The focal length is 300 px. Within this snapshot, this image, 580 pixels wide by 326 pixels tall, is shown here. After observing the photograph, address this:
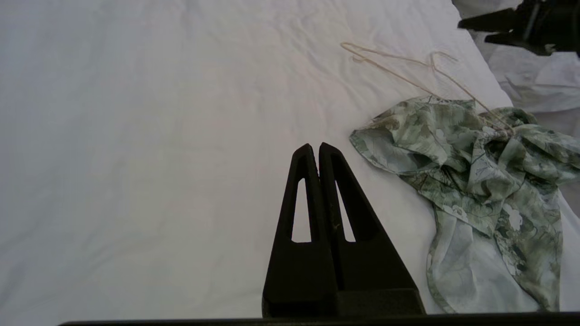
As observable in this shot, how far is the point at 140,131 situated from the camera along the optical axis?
423mm

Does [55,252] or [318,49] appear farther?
[318,49]

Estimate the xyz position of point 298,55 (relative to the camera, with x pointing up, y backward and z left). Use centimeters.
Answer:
(22.7, -60.3, -1.6)

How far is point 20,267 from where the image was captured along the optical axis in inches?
11.84

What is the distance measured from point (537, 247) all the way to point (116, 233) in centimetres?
66.8

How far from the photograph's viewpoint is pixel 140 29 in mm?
519

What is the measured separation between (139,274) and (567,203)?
79.7 cm

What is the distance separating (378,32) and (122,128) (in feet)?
1.98

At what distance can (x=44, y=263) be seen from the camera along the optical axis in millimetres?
308

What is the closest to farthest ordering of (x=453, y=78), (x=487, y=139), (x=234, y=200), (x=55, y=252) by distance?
1. (x=55, y=252)
2. (x=234, y=200)
3. (x=487, y=139)
4. (x=453, y=78)

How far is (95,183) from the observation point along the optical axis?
0.37 m

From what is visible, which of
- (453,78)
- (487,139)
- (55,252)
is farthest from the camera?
(453,78)

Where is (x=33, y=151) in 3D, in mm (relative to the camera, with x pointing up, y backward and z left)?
(19, -364, 322)

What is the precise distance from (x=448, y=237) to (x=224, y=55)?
1.631ft

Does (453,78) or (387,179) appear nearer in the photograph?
(387,179)

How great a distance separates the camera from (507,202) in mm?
546

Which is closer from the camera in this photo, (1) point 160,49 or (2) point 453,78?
(1) point 160,49

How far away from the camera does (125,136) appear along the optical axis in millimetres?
413

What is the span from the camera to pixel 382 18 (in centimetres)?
74.0

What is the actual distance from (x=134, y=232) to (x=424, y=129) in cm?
48.2

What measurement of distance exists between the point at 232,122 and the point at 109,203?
21.2cm

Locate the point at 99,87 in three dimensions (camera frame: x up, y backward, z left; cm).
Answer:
(12.0, -44.1, 28.8)

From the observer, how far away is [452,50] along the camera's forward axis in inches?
29.83
